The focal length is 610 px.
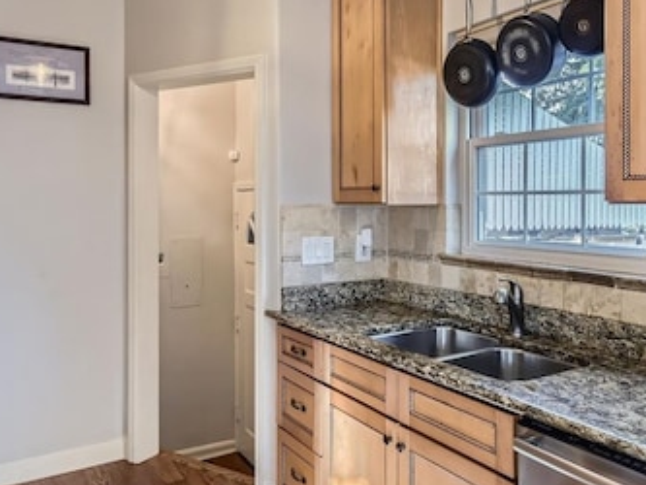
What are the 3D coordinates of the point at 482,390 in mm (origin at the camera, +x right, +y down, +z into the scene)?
(422, 388, 1671)

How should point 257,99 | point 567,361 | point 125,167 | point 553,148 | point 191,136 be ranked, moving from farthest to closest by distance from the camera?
point 191,136, point 125,167, point 257,99, point 553,148, point 567,361

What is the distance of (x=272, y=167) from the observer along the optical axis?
272cm

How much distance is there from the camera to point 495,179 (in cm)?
258

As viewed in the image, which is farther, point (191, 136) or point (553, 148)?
point (191, 136)

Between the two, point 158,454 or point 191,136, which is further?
point 191,136

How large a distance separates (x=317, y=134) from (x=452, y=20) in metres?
0.78

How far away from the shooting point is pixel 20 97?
293 cm

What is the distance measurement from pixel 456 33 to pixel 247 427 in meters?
2.85

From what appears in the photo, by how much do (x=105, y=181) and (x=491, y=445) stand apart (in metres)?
2.35

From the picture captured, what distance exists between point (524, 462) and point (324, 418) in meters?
0.99

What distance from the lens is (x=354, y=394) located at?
224 cm

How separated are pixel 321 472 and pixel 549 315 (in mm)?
1053

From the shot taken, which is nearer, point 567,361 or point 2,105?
point 567,361

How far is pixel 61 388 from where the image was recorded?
3.17 metres

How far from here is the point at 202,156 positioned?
4.09m

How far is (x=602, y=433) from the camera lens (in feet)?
4.48

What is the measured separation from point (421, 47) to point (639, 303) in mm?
1343

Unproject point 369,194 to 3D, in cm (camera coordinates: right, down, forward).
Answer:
(20, -21, 261)

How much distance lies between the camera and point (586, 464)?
1420 millimetres

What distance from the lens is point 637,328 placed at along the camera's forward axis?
1.92 m

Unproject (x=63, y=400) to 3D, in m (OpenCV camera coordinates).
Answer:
(-1.31, 0.78, 3.18)

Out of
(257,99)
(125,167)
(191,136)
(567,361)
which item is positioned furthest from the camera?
(191,136)
